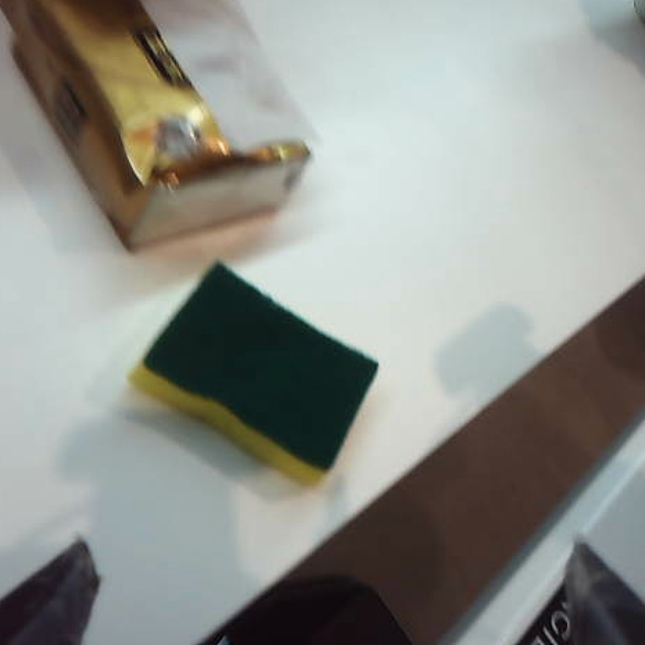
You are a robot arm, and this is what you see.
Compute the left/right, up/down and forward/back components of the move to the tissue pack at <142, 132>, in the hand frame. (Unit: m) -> left 0.109, then up 0.011, then forward 0.233
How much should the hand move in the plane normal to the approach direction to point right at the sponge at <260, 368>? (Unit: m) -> left 0.055, then down 0.089
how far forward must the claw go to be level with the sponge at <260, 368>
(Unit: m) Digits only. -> 0.185
